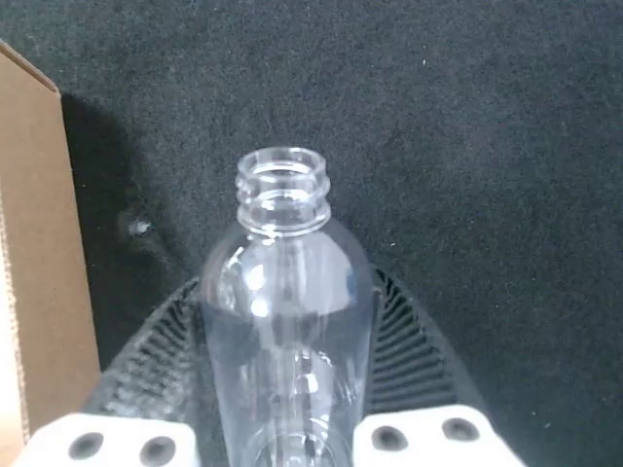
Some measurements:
### Which is farther from the spot the photo was taken from, pixel (x=382, y=391) or pixel (x=28, y=77)?
Pixel (x=28, y=77)

### Need depth of pixel (x=256, y=93) from the camera. Give it in millimeters.
189 mm

### Pixel (x=348, y=196) is how far from the camera in millimeters?
181 mm

### In the actual world, pixel (x=426, y=291) is how far from pixel (x=348, y=196) in millimeters?
49 mm

